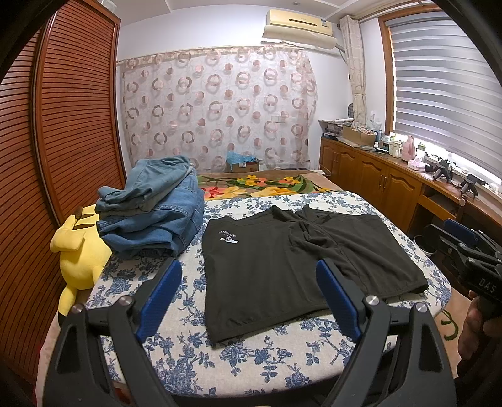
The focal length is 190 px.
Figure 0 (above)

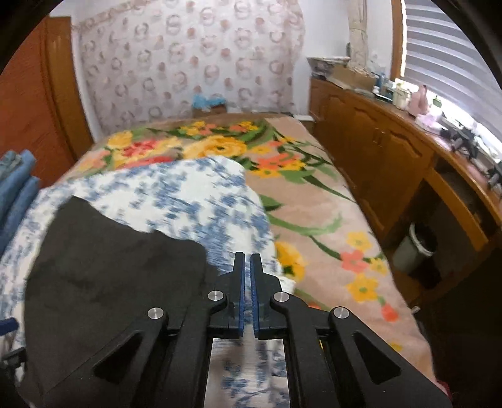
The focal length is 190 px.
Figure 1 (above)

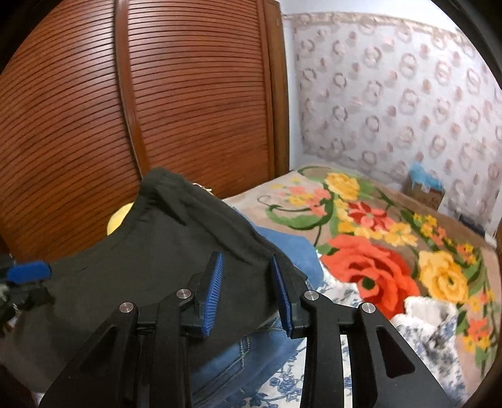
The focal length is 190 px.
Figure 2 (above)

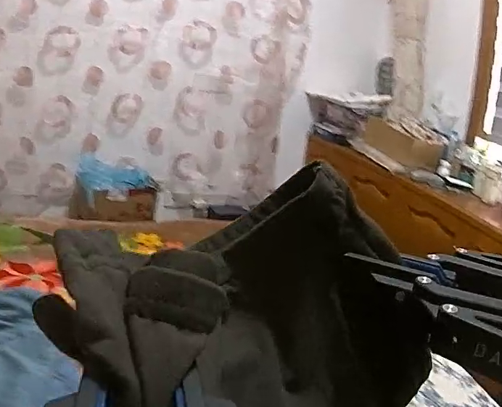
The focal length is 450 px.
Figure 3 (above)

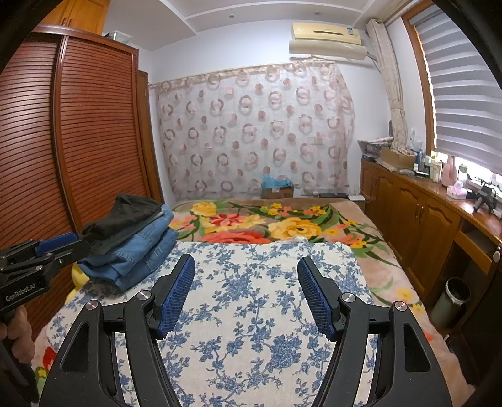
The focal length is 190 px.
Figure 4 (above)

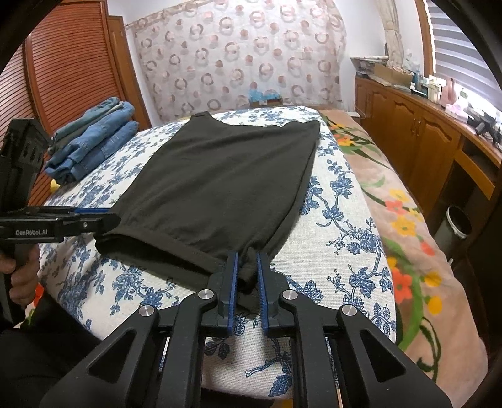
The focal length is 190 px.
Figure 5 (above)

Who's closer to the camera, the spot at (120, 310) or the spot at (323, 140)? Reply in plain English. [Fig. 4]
The spot at (120, 310) is nearer.
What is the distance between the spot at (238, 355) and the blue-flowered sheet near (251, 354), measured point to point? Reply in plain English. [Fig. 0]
Looks like 0.6 in.
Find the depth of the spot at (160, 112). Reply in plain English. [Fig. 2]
The camera is 22.9 in from the spot at (160, 112).
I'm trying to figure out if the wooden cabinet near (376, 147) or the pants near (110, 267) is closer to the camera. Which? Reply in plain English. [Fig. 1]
Pretty sure it's the pants.
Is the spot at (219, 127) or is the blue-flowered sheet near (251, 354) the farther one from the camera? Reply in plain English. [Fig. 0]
The spot at (219, 127), it's more distant.
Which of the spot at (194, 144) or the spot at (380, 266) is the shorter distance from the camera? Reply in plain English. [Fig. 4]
The closer one is the spot at (380, 266).
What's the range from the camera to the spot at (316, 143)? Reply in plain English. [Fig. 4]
The camera is 76.3 in from the spot at (316, 143).
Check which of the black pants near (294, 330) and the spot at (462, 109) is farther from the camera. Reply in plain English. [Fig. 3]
the spot at (462, 109)
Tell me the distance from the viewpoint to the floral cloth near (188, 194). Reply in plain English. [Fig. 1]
Its depth is about 8.7 in.
